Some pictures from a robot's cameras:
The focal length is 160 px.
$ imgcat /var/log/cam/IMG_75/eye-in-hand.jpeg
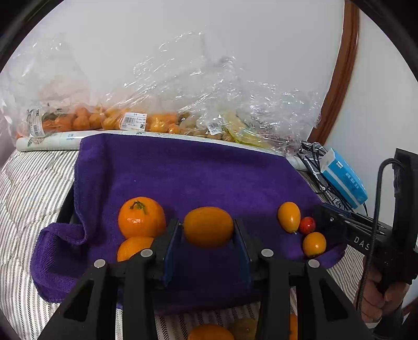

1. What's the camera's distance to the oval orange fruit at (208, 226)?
roughly 10.7 cm
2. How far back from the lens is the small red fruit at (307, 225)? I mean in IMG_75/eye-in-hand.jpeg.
roughly 17.5 cm
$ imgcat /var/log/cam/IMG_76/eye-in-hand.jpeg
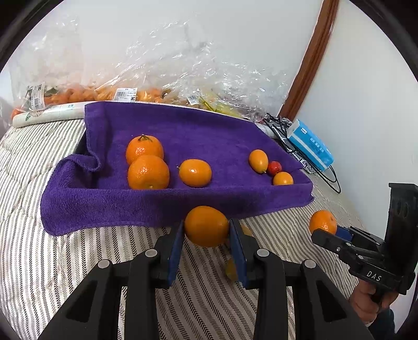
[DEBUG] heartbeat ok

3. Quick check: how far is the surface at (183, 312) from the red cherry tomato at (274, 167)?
roughly 23.4 cm
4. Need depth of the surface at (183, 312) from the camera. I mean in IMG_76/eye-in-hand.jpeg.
roughly 9.2 cm
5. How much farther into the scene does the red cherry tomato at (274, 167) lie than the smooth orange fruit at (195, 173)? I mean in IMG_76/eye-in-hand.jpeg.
roughly 7.4 cm
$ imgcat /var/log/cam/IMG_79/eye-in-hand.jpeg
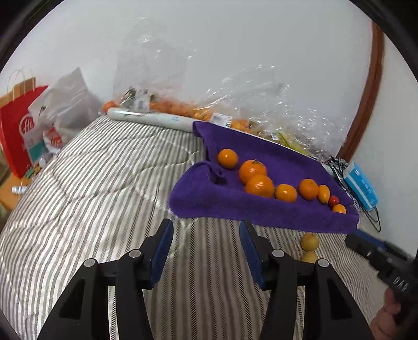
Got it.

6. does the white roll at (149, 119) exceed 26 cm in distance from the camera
yep
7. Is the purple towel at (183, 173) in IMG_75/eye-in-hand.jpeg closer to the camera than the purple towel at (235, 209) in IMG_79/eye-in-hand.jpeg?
nope
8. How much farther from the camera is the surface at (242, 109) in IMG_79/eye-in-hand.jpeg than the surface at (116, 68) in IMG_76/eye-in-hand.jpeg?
14.9 cm
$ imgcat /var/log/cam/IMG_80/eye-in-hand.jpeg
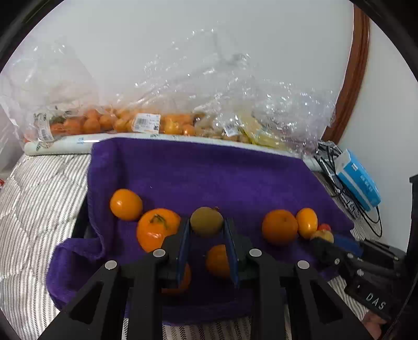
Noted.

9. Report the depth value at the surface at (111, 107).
roughly 27.5 cm
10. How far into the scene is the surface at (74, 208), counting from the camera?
roughly 14.6 cm
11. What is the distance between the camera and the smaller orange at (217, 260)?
roughly 11.7 cm
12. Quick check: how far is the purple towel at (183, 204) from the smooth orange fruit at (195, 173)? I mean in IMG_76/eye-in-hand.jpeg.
roughly 4.6 cm
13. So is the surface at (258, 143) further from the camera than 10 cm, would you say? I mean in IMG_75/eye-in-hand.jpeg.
yep
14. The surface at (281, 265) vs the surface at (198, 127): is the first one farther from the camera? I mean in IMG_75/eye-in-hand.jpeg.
nope
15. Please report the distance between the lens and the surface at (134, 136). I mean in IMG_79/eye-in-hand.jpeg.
roughly 28.8 cm
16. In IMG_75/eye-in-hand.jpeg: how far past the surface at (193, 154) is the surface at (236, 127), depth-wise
roughly 5.6 cm
